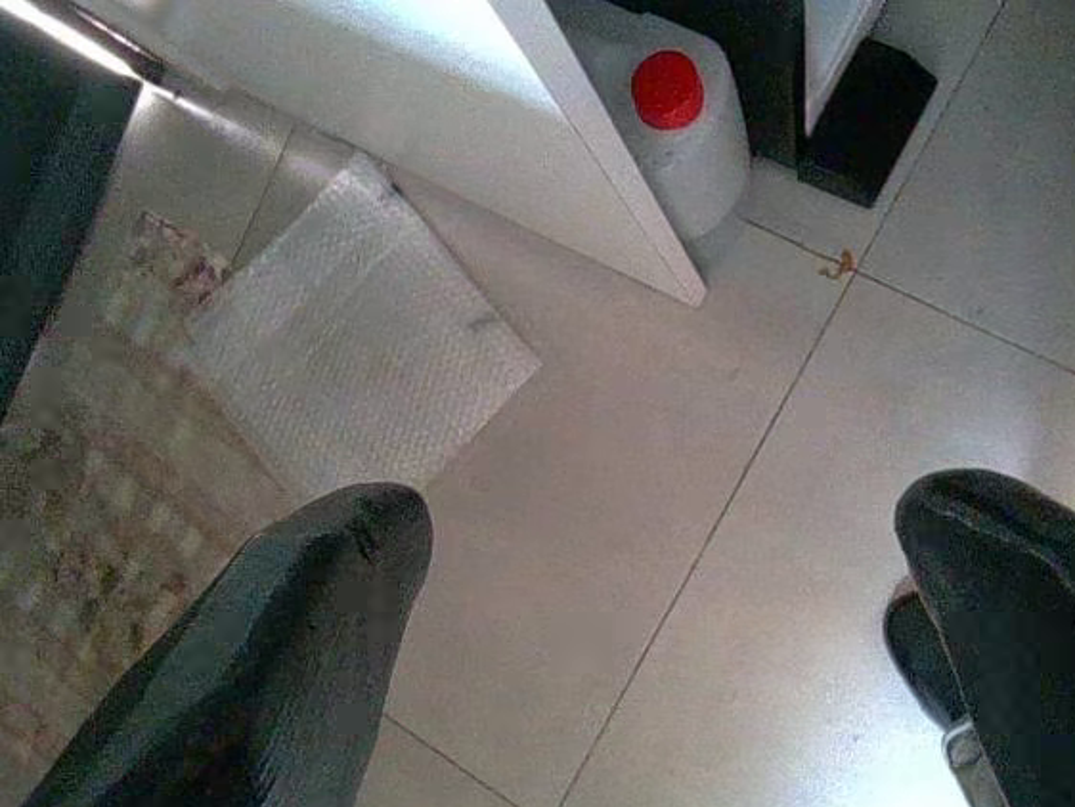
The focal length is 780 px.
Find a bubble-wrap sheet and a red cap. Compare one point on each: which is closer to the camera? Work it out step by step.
Bubble-wrap sheet: at (354, 352), depth ~ 73.6 cm
Red cap: at (670, 94), depth ~ 42.8 cm
Depths: 42.8 < 73.6
Closer: red cap
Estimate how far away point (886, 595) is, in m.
0.615
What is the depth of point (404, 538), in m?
0.092
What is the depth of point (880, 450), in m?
0.622
